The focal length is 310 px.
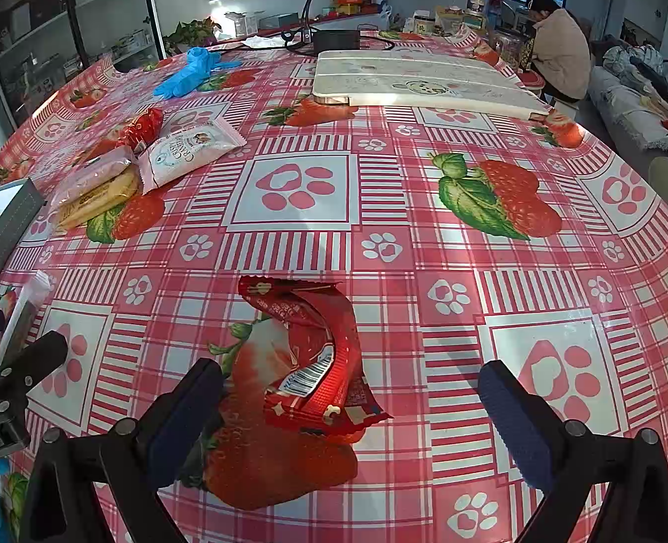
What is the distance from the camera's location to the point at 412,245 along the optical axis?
0.145m

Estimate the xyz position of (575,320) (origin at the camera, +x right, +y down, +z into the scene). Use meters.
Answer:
(0.118, 0.024, 0.114)

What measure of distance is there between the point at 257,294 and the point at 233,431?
5.3 centimetres

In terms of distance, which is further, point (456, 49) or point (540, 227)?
point (456, 49)

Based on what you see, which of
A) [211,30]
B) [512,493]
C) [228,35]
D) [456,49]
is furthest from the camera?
[228,35]

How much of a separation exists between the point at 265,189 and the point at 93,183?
0.141 meters

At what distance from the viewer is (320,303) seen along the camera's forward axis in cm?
9.9

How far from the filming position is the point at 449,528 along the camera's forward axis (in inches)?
2.86

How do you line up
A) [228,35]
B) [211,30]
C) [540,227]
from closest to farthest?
[540,227] < [211,30] < [228,35]

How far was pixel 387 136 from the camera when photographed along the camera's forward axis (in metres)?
0.207

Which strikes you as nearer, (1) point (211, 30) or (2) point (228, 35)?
(1) point (211, 30)

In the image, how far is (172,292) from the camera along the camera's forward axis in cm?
13.5

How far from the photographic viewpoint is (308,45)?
40.8 centimetres

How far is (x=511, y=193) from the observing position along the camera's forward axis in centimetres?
16.7

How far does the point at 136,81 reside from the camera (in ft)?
1.395

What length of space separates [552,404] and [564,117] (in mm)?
295

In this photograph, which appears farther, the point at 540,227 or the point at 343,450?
the point at 540,227

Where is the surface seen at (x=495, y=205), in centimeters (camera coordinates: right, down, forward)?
(9.5, -4.0, 16.1)

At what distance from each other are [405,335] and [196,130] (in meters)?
0.201

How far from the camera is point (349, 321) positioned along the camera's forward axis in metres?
0.099

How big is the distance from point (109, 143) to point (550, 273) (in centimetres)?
40.9

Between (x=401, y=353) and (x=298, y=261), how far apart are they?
63 mm

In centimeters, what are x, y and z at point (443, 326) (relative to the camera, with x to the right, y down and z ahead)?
(4.6, 2.3, 12.0)
